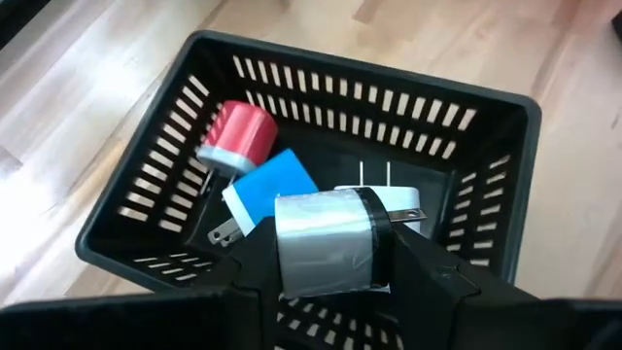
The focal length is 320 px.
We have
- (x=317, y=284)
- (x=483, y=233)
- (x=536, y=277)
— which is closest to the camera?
(x=317, y=284)

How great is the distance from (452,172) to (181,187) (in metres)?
0.14

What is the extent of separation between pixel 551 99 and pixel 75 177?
282mm

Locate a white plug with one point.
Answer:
(390,197)

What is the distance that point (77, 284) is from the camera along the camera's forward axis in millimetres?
171

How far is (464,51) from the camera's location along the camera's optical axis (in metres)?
0.19

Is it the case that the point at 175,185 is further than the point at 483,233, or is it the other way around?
the point at 175,185

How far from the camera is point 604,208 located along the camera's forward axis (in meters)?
0.15

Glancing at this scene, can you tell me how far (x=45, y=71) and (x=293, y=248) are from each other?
10.02 inches

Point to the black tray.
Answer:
(127, 210)

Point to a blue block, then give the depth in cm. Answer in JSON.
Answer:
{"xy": [277, 185], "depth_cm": 13.9}

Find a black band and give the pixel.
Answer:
[378,231]

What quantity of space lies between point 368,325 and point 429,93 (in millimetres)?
103

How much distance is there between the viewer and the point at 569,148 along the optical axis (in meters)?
0.16

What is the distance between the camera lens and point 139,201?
0.15 metres

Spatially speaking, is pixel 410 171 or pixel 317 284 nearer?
pixel 317 284

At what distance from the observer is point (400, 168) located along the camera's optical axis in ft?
0.55

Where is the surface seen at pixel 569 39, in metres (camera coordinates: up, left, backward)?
(0.081, -0.149, -0.182)

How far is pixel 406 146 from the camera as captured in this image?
165mm

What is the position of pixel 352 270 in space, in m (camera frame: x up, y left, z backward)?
(-0.028, -0.012, -0.094)

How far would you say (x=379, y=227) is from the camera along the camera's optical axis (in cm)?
9.3

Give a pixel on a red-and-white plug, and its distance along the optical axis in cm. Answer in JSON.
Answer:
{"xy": [236, 138], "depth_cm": 15.3}
